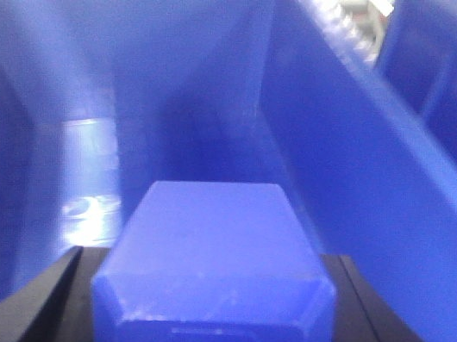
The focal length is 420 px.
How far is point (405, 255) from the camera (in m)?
0.27
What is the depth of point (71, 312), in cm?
9.1
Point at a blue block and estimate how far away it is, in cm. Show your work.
Position in the image: (214, 292)
Endpoints: (93, 296), (334, 298)
Apparent span = sqrt((334 - 93)**2 + (298 - 296)**2) = 241 px
Physical span ~ 4.2 cm
Depth = focal length * physical span / apparent span = 420 * 4.2 / 241 = 7.3 cm
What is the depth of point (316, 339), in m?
0.07
